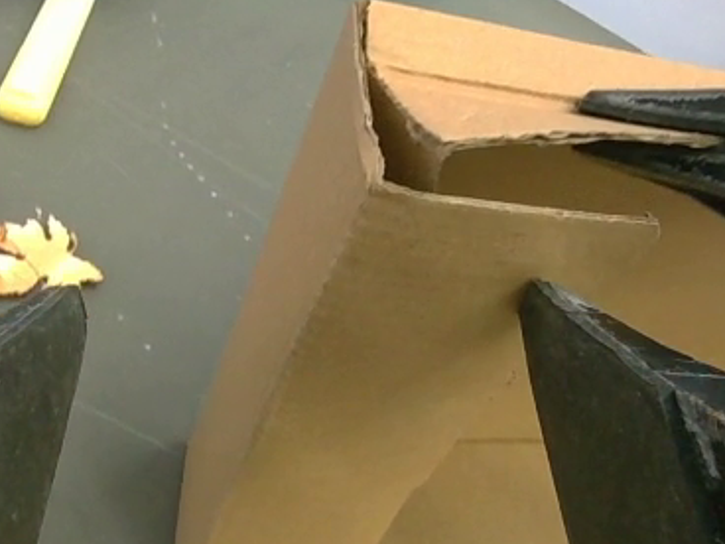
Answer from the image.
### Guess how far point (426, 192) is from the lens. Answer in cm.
13.8 cm

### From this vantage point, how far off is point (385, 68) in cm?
15.6 cm

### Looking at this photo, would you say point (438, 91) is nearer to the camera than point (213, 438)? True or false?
true

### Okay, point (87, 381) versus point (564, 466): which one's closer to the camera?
point (564, 466)

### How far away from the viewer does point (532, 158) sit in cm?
17.7 cm

